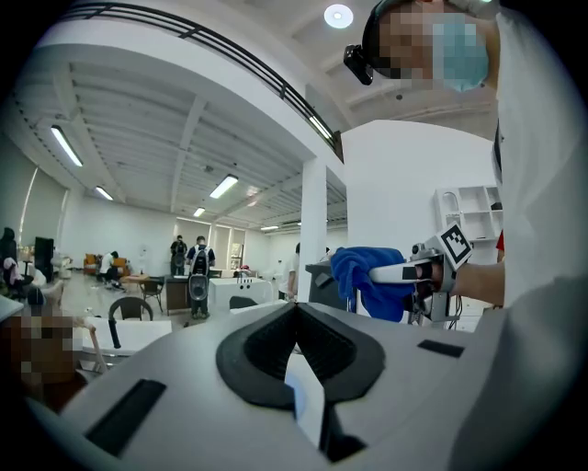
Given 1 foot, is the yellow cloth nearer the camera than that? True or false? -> Not in the image
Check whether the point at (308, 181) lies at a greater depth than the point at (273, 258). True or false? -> False
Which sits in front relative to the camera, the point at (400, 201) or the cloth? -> cloth
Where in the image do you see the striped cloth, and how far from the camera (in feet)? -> Not in frame
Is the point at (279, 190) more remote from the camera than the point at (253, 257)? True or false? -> False
